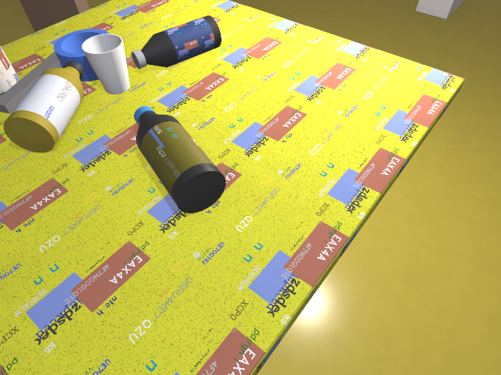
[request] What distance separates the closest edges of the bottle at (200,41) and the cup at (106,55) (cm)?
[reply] 2.1
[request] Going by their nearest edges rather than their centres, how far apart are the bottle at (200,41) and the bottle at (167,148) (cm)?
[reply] 14.5
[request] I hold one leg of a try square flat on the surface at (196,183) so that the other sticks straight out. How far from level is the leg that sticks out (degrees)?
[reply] 0
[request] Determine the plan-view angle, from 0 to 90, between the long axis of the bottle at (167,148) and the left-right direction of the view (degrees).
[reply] 57
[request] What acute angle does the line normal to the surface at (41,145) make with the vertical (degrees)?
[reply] 90
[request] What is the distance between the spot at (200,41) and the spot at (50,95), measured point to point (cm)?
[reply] 27.7
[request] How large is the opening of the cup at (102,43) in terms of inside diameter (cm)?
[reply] 5.9
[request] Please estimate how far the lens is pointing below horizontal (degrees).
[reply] 50
